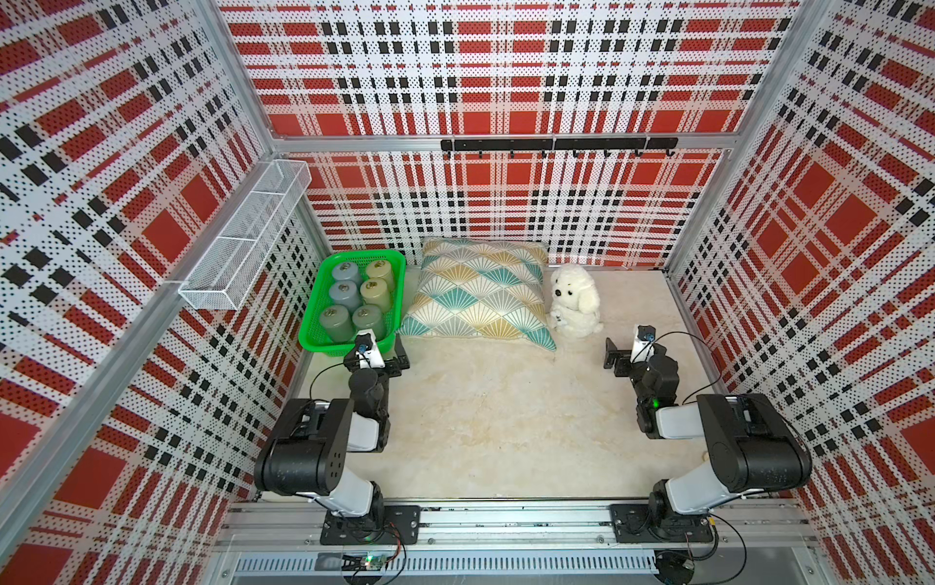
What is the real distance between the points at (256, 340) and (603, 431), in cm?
88.3
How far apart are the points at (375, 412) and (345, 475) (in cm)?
15.5
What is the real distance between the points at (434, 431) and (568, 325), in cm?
46.2
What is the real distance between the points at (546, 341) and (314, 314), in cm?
66.3
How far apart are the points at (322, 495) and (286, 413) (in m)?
0.127
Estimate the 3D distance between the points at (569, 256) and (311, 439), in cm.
100.7
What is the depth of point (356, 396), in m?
0.678
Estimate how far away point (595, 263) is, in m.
1.283
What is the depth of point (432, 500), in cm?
79.4
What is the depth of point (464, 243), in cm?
110.7
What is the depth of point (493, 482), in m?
0.813
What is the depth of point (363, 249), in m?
1.238
